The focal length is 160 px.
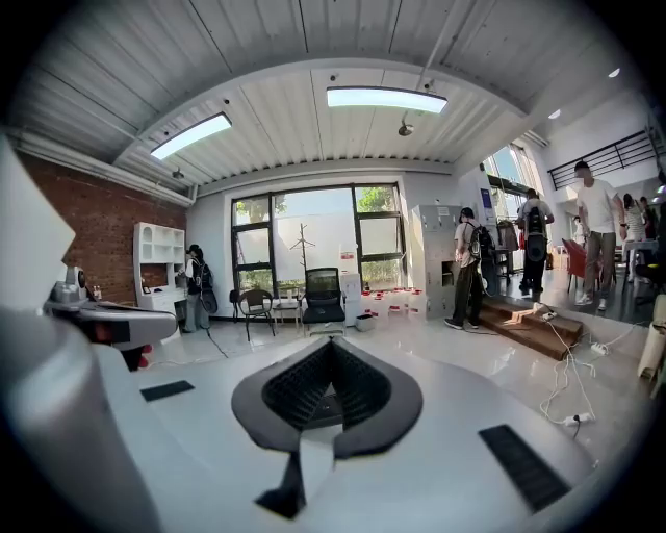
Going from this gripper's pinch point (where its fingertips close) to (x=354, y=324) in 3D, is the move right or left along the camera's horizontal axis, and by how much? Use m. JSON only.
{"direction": "right", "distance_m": 0.313}

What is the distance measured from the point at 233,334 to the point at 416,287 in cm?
308.1

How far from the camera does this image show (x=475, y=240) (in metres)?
1.607

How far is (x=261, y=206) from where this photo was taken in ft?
9.714

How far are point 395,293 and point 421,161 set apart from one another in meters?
2.535

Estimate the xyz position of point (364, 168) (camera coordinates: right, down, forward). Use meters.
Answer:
(0.541, -1.701, 2.518)

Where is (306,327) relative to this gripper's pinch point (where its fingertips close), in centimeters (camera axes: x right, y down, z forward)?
(-43.1, 95.1, 224.8)

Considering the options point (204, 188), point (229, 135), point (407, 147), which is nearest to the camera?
point (229, 135)

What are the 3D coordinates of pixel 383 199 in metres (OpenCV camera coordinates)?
(0.979, -1.284, 2.929)

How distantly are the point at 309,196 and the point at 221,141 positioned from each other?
179.5 centimetres

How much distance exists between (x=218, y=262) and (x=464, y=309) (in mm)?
4248

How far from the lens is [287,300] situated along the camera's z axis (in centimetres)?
276.0

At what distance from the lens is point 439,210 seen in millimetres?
2169

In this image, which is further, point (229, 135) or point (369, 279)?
point (369, 279)

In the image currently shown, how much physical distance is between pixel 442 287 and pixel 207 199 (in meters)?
4.758

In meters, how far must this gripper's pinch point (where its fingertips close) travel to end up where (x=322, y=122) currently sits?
2.424

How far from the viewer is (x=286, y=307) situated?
2332mm

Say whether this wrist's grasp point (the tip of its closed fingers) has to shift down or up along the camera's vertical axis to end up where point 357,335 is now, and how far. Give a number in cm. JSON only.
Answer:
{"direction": "down", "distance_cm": 92.9}

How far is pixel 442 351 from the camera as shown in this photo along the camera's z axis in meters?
1.381

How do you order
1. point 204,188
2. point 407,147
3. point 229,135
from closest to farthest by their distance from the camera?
point 229,135, point 407,147, point 204,188

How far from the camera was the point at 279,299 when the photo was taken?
8.834 feet

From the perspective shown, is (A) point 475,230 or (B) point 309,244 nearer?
(A) point 475,230

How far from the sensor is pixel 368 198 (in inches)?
115.18

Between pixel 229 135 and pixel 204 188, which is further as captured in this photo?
pixel 204 188

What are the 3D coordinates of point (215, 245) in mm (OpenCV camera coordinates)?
(-2373, -373, 2709)

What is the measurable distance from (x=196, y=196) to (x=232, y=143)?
5.537 feet

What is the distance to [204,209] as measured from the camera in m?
2.681
